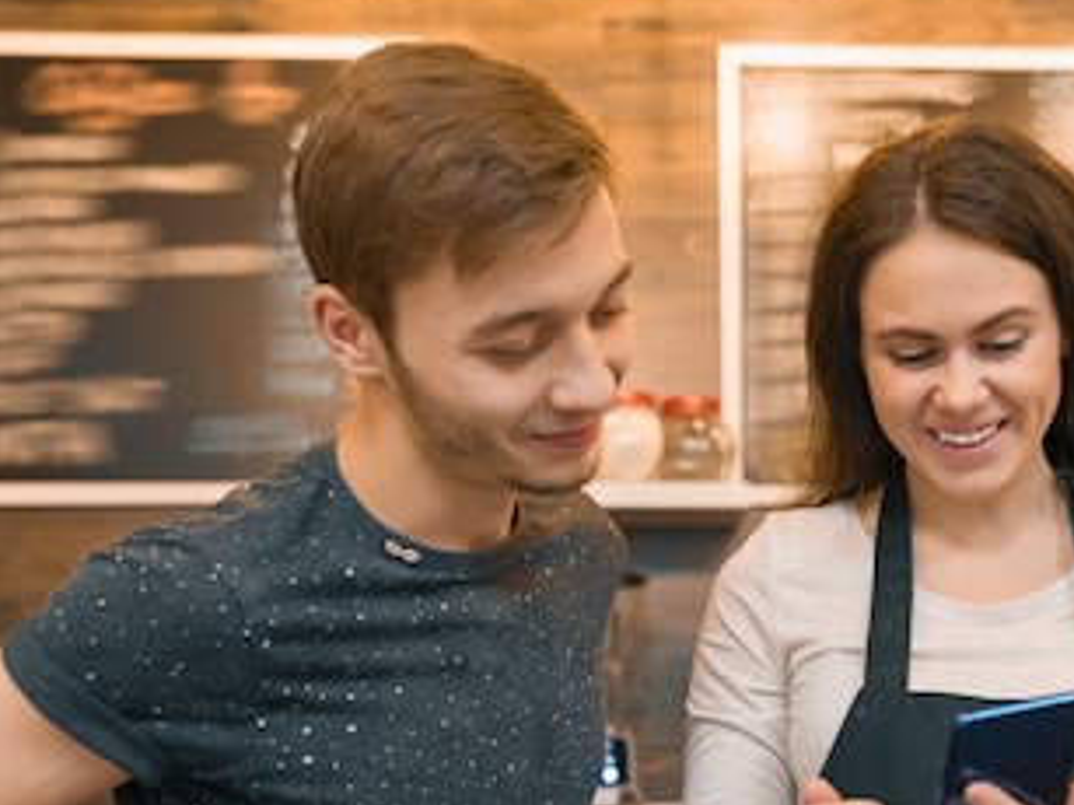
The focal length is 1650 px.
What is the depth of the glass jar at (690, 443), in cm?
274.4
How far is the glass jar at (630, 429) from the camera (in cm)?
269.5
